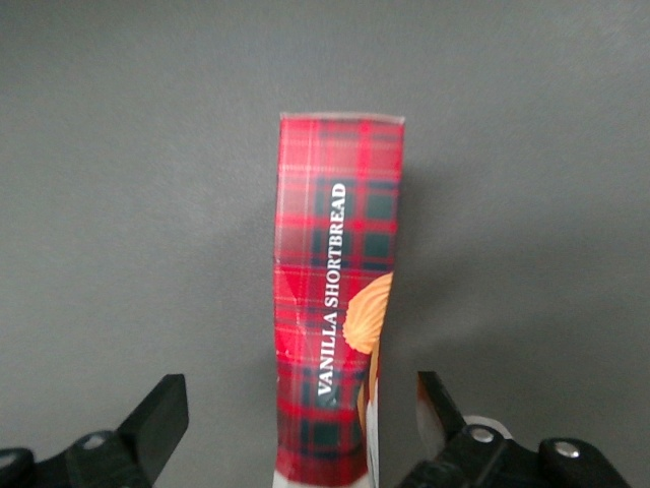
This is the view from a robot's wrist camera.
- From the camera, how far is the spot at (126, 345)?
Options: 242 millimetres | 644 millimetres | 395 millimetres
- 242 millimetres
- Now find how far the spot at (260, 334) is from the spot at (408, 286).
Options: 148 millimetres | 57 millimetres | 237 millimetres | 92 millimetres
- 92 millimetres
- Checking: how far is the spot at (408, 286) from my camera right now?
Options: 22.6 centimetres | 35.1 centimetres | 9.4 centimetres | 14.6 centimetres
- 22.6 centimetres
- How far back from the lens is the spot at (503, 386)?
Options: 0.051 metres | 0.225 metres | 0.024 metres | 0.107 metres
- 0.225 metres
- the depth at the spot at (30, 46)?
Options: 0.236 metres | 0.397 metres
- 0.236 metres
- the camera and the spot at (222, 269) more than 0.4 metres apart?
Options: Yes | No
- No
